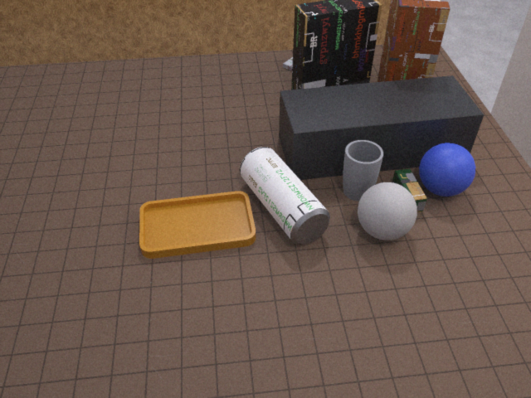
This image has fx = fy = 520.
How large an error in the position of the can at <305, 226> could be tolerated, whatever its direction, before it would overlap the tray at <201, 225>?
roughly 0.8 cm
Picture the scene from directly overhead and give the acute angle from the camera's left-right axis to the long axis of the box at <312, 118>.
roughly 9°
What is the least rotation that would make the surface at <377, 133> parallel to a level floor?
roughly 90°
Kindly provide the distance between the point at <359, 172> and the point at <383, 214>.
roughly 7.3 cm
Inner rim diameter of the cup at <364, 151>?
roughly 3.9 cm
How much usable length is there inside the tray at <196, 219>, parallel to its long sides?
roughly 12.4 cm
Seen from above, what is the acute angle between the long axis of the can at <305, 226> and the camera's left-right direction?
roughly 61°
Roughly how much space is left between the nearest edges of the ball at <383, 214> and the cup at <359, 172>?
roughly 1.6 cm
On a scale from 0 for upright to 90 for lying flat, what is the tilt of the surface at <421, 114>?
roughly 90°
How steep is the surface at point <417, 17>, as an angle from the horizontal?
roughly 90°
